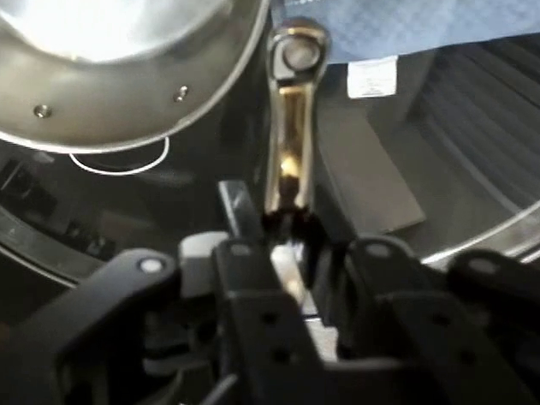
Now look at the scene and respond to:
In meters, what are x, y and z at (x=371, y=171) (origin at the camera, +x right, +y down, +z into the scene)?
(0.083, -0.026, 0.545)

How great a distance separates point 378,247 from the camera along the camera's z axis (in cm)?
13.4

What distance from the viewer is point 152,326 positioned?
11.7 cm

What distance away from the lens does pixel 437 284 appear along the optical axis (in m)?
0.128

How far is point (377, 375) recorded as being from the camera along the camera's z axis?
3.94 inches

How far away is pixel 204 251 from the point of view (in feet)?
0.448

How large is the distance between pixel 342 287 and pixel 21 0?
1.263ft

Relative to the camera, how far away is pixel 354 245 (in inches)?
5.31

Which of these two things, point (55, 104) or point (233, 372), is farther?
point (55, 104)

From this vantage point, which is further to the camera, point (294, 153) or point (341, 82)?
point (341, 82)

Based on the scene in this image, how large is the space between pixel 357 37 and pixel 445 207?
0.185 m

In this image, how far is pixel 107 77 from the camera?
1.499 feet

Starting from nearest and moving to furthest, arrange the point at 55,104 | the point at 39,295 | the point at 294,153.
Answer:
the point at 294,153
the point at 55,104
the point at 39,295

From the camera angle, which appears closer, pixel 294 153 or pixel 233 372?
pixel 233 372

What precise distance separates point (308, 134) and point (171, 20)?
1.051 feet

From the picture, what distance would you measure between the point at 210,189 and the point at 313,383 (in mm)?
485

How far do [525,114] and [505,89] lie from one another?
0.028 meters

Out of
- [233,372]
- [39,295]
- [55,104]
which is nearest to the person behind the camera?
[233,372]

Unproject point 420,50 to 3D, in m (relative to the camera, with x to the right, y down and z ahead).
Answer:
(0.105, -0.109, 0.468)

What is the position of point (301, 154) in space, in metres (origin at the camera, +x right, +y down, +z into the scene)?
(0.007, -0.012, 0.158)

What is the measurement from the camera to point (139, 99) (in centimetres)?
43.9

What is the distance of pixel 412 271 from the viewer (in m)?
0.129
